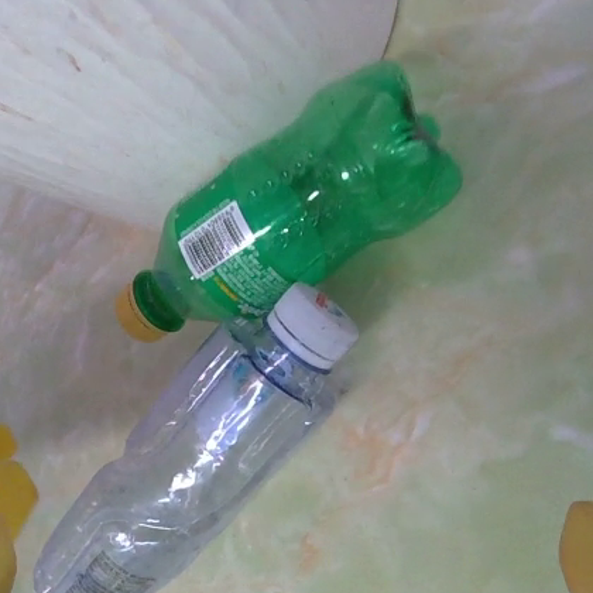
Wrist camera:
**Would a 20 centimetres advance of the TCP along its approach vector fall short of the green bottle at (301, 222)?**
No

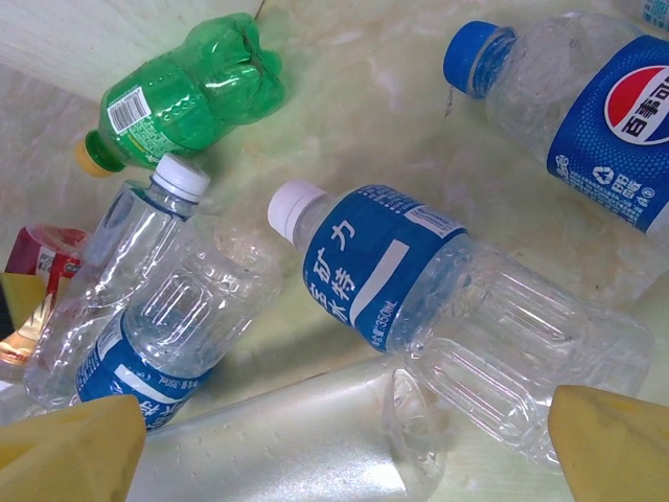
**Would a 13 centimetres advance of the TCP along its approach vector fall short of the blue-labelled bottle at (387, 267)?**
No

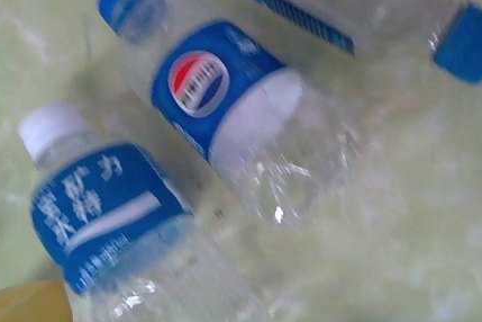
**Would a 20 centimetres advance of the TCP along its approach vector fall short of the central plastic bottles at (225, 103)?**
No

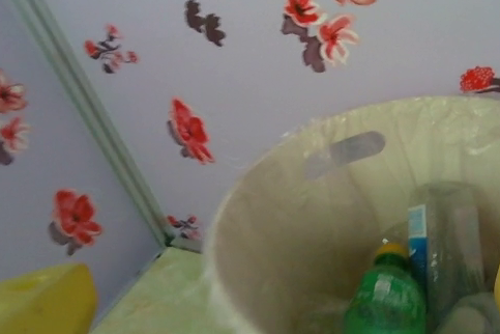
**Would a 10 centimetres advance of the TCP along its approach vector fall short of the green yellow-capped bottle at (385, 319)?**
Yes

